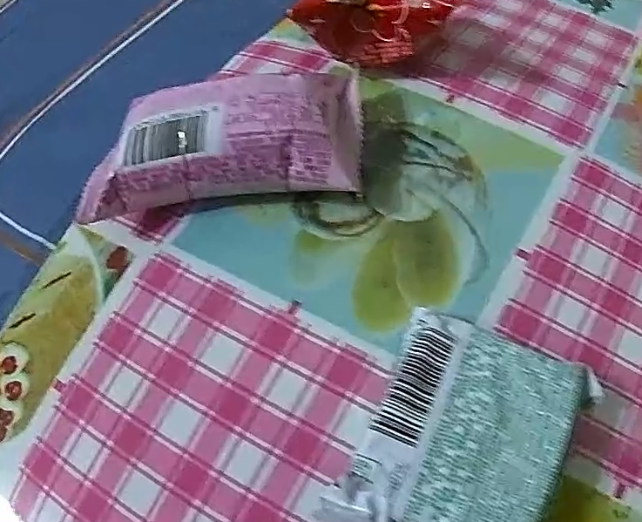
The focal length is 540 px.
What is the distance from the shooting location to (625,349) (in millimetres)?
163

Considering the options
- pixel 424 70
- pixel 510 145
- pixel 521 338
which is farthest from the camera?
pixel 424 70

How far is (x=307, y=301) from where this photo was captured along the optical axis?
18.3cm

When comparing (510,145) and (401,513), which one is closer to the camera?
(401,513)

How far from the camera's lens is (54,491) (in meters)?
0.156

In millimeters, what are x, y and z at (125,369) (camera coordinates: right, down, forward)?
(-69, 34, 177)

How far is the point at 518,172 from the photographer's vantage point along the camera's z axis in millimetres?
206

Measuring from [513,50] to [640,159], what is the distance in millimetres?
87

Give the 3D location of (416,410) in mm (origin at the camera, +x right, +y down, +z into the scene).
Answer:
(24, 38, 132)

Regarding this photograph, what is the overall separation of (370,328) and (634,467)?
9.9 cm

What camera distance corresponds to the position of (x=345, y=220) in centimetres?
19.9

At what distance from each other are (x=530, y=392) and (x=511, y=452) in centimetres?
1.8

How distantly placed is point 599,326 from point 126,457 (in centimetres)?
16.8

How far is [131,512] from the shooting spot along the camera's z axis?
0.151m

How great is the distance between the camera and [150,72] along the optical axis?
0.266 metres

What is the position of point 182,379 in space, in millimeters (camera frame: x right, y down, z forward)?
(-47, 37, 172)

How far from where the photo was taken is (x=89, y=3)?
1.077 ft

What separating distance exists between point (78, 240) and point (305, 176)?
0.326 ft

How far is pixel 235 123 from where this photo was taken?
18.4 cm

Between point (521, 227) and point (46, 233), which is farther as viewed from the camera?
point (46, 233)

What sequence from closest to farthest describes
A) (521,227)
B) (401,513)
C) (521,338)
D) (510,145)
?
(401,513)
(521,338)
(521,227)
(510,145)

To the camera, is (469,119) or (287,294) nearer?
(287,294)

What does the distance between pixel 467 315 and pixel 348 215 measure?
0.058 m
